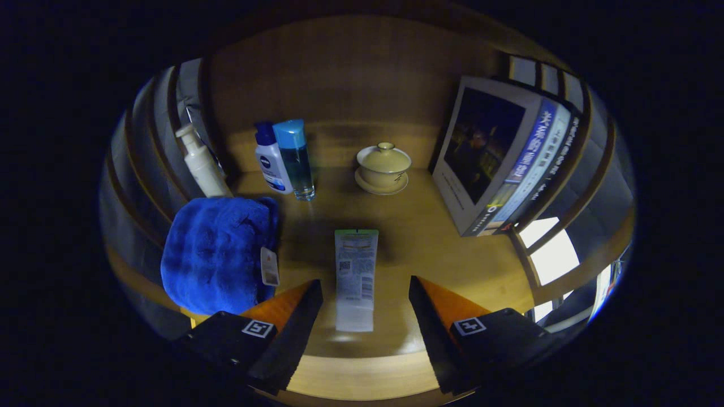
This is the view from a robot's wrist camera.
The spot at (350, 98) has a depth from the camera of 23.5 cm.
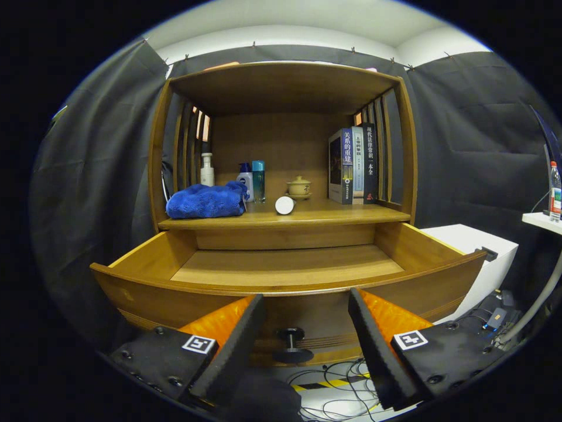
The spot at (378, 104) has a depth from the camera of 44.5 cm.
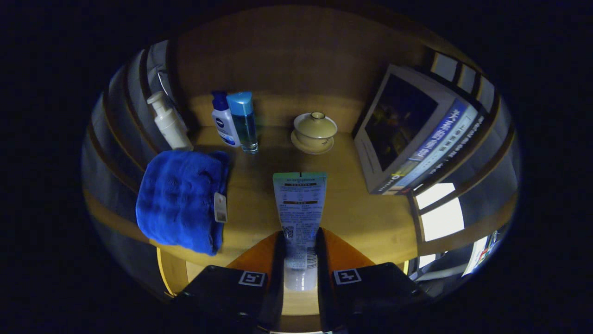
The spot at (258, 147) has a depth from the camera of 31.4 cm.
